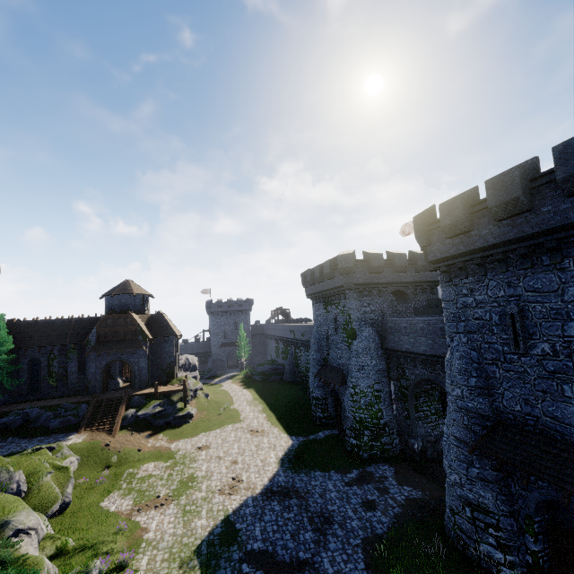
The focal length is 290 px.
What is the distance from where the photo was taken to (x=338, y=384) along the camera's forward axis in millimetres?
26672

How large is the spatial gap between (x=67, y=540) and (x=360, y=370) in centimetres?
2121

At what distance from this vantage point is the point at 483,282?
537 inches

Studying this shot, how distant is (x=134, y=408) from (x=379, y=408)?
24.8 m

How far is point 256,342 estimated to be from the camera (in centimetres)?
7669

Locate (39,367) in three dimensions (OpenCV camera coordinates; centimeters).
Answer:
(-2927, 951, 3400)

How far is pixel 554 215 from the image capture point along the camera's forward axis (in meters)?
10.4

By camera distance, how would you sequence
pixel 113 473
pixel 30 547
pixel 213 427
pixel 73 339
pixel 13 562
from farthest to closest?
pixel 73 339 > pixel 213 427 > pixel 113 473 > pixel 30 547 > pixel 13 562

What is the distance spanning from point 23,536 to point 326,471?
17.4 meters

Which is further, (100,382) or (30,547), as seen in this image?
(100,382)

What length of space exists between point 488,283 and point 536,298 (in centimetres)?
210

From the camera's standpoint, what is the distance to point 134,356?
3438cm

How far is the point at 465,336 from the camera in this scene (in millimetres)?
14680

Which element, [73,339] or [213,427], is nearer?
[213,427]

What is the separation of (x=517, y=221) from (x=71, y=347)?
43.7 m

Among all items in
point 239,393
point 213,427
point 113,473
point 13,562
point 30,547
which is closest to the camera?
point 13,562

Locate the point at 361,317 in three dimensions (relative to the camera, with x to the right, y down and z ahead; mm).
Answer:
(6760, 2712, 25906)

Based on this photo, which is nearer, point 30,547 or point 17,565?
point 17,565

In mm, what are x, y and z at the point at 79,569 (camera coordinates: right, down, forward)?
(-7788, 10581, 10766)

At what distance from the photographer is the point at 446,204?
14328mm

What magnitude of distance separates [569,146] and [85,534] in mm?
28038

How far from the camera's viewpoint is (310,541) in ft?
49.1

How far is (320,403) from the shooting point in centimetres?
3175
